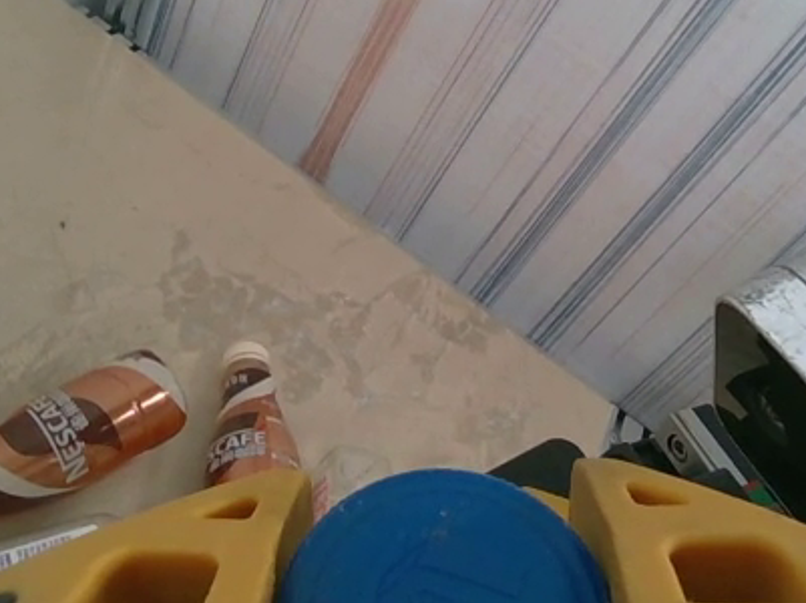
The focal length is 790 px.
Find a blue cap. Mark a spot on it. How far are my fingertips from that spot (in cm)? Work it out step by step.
Where the fingertips would meet: pixel (440, 498), depth: about 9.4 cm
Blue cap: pixel (439, 583), depth: about 7.3 cm
Ahead = object depth - fingertip depth = 7.3 - 9.4 = -2.1 cm
Right of the fingertips: about 0.0 cm
Down from the fingertips: about 0.0 cm
Straight-line distance = sqrt(ahead^2 + right^2 + down^2) = sqrt((-2.1)^2 + 0.0^2 + 0.0^2) = 2.1 cm
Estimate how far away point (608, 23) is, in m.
0.656
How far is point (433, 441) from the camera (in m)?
0.603
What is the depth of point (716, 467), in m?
0.161
